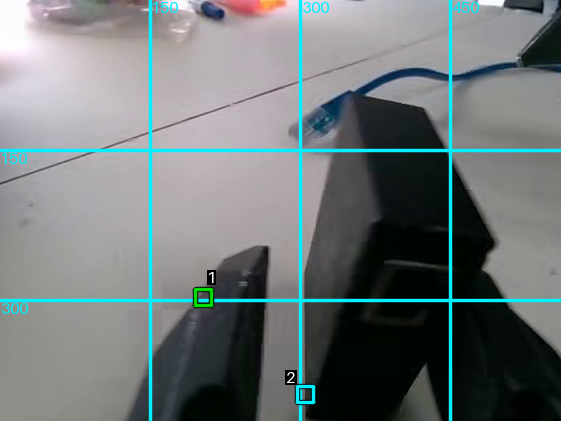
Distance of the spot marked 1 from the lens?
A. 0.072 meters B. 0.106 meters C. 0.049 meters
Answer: A
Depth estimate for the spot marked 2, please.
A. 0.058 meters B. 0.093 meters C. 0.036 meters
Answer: B
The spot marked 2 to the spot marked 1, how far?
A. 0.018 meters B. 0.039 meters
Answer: B
